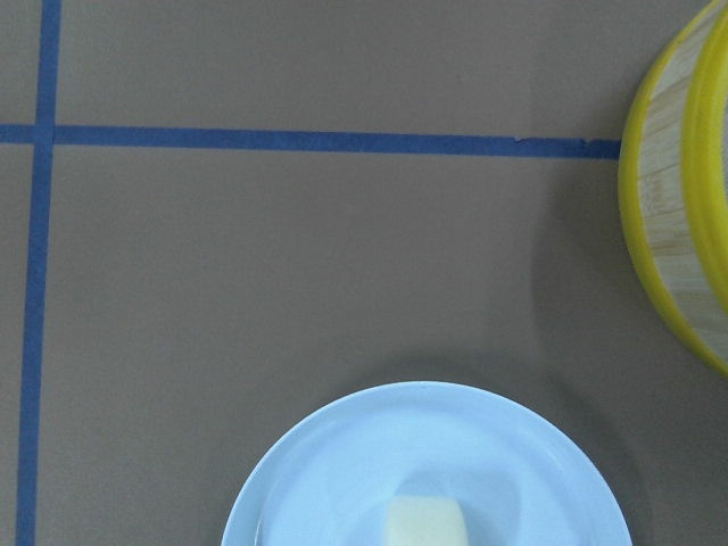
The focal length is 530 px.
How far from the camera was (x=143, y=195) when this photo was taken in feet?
0.861

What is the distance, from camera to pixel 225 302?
0.853 ft

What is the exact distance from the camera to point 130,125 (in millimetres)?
263

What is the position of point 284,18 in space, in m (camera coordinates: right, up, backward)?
(-0.039, 0.127, -0.262)

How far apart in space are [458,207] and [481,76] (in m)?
0.065

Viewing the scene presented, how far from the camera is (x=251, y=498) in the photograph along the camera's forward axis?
23.9 centimetres

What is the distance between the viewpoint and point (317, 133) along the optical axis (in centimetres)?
26.0

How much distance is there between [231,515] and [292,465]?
0.034m

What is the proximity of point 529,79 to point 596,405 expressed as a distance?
16.0 centimetres

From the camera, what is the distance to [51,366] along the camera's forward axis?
0.863 feet

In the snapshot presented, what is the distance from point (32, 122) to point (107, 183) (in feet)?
0.166

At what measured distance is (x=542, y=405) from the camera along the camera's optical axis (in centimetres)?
25.3

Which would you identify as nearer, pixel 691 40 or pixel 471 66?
pixel 691 40

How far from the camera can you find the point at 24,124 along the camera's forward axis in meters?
0.265

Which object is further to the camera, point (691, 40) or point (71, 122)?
point (71, 122)

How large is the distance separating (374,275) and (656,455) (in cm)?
15.9

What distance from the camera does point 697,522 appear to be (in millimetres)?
248

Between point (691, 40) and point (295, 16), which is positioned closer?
point (691, 40)

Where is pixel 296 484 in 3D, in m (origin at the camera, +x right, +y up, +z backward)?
(-0.032, -0.099, -0.250)

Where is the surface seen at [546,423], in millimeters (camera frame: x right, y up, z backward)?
(80, -65, -232)

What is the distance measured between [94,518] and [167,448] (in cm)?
5.1
